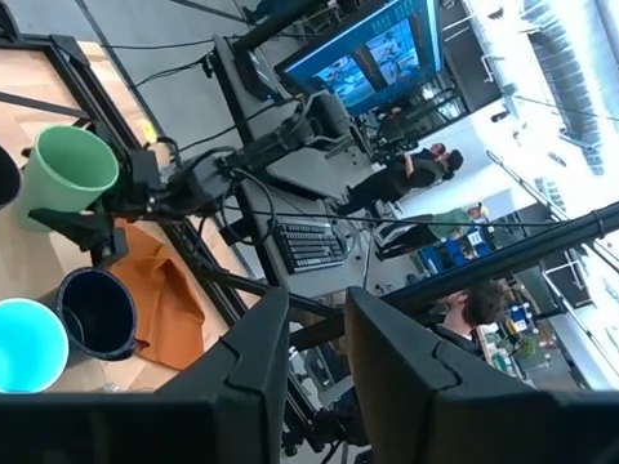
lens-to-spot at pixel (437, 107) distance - 4.76 m
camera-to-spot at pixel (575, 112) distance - 4.11 m
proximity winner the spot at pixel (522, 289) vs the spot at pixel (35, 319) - the spot at pixel (35, 319)
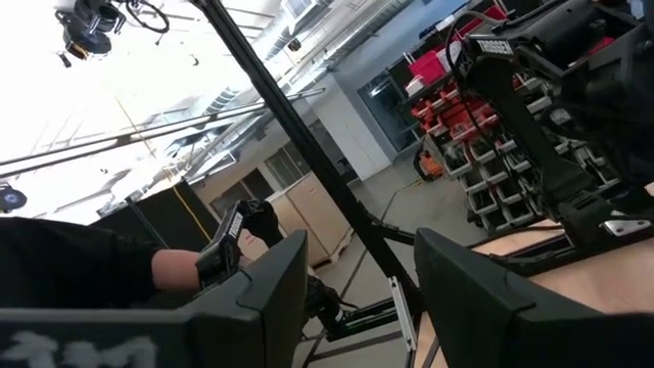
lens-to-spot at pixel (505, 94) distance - 0.56 m
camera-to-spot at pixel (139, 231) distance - 2.21 m
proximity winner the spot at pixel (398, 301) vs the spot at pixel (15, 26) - the spot at pixel (398, 301)
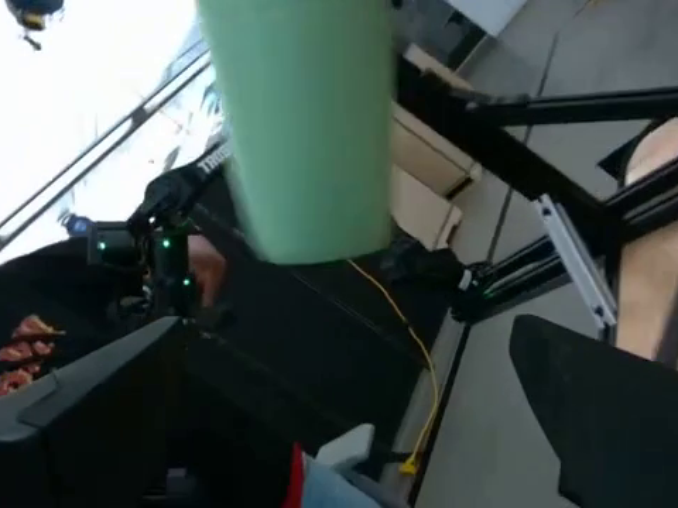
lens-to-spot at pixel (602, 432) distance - 0.08 m
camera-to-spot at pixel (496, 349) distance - 2.24 m
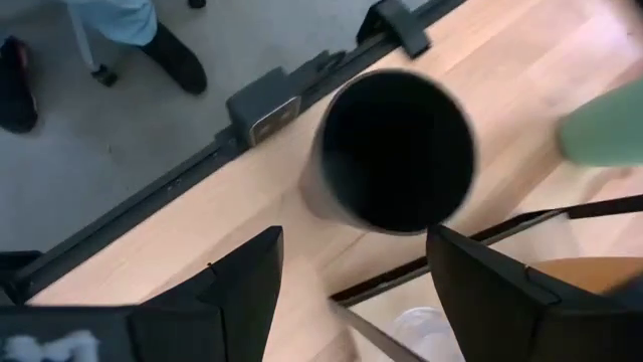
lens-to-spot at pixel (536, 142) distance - 0.32 m
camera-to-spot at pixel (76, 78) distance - 0.97 m
